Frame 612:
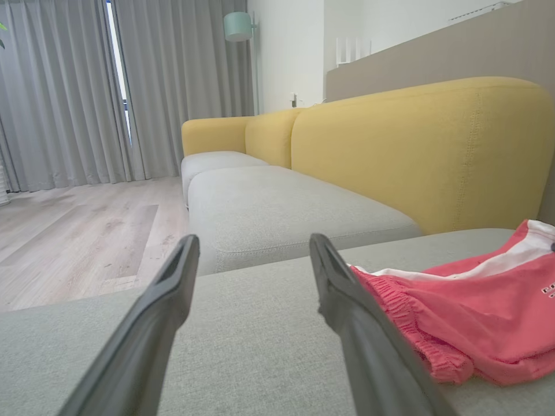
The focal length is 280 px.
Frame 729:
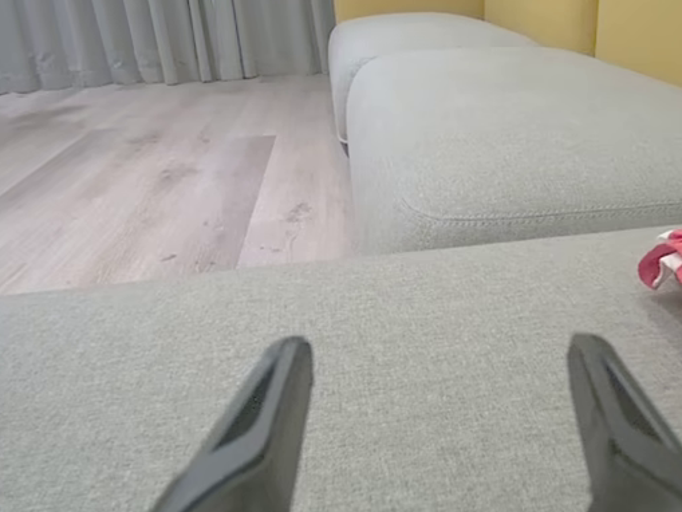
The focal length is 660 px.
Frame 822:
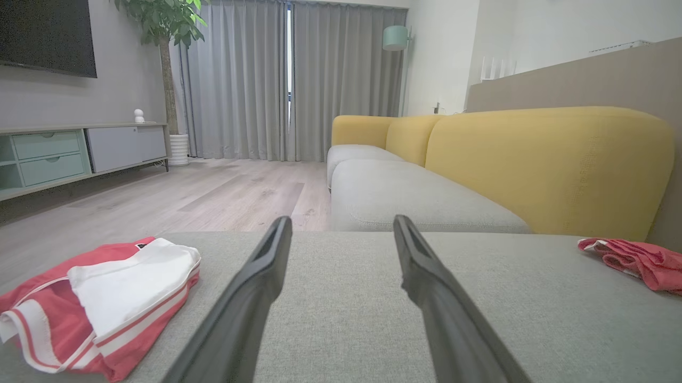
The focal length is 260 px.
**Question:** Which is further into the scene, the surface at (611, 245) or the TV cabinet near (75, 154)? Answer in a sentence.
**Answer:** Of the surface at (611, 245) and the TV cabinet near (75, 154), the more distant from the viewpoint is the TV cabinet near (75, 154).

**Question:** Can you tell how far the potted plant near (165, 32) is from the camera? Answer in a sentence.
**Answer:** Seen from the camera, the potted plant near (165, 32) lies at a depth of 2.65 m.

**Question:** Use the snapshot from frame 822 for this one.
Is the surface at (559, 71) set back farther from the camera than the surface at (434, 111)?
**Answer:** Nope.

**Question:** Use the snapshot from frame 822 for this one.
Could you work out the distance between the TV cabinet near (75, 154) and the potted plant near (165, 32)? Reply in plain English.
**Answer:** Straight-line distance, the TV cabinet near (75, 154) to the potted plant near (165, 32): 1.80 m.

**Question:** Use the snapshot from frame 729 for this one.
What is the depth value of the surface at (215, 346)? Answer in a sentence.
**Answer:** Relative to the camera, the surface at (215, 346) sits at a depth of 0.34 m.

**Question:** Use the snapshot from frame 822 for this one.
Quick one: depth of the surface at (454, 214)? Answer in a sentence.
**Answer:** Looking through the camera, the surface at (454, 214) is about 0.74 m away.

